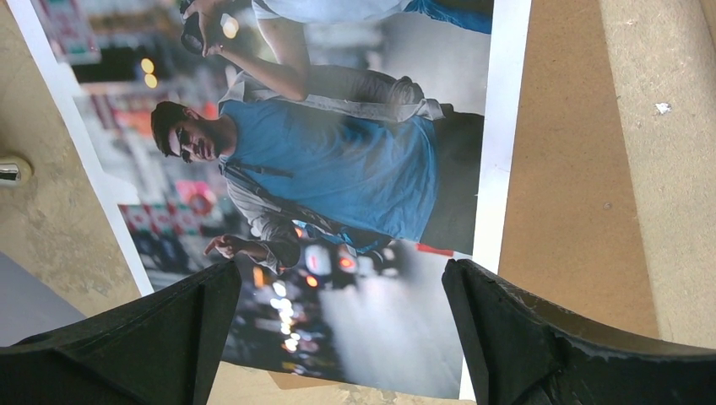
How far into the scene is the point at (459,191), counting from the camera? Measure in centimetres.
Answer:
approximately 20.8 centimetres
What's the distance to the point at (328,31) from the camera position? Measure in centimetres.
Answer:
approximately 18.5 centimetres
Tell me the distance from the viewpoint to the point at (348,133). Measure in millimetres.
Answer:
approximately 208 millimetres
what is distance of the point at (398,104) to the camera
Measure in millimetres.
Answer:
approximately 193 millimetres
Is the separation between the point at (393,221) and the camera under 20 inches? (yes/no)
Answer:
yes
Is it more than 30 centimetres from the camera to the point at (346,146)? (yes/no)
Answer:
no
